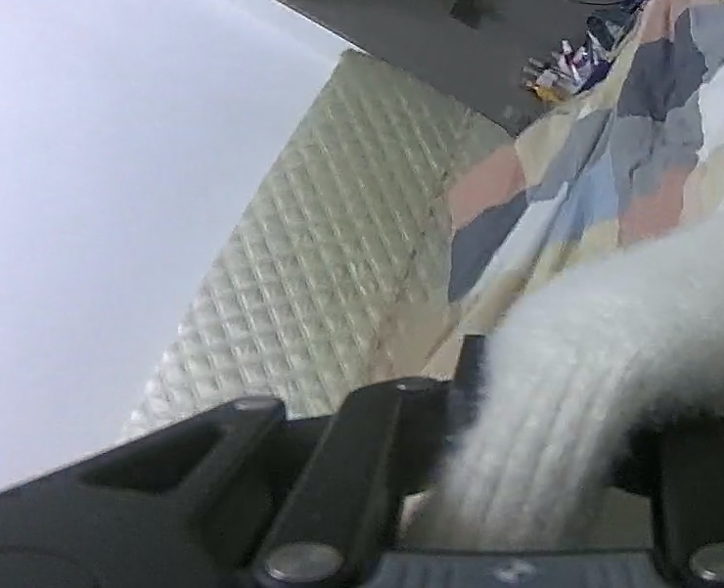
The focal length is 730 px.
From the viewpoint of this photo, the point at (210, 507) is 7.2 centimetres away.
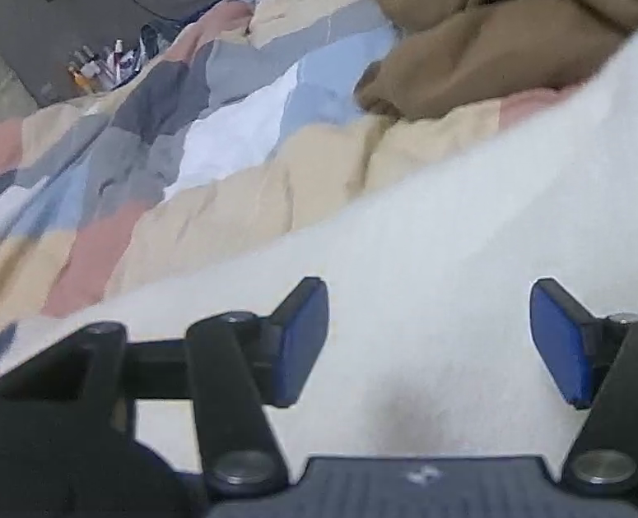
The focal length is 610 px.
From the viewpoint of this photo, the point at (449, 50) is 45.3 centimetres away.
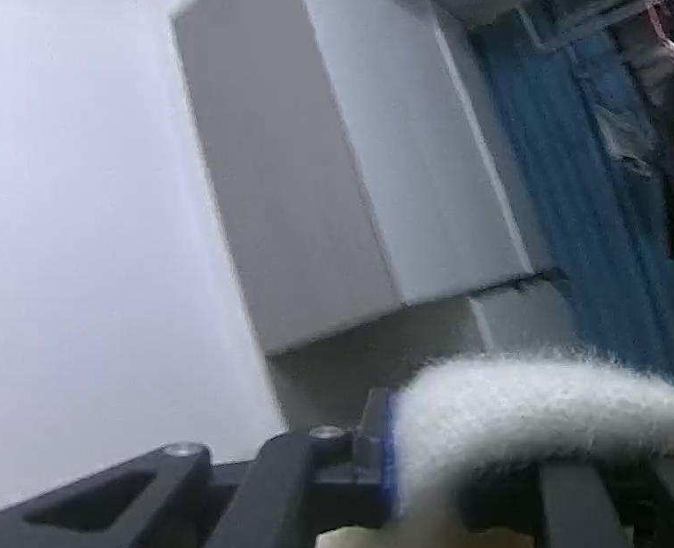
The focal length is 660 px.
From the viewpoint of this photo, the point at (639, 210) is 232.1 centimetres away.
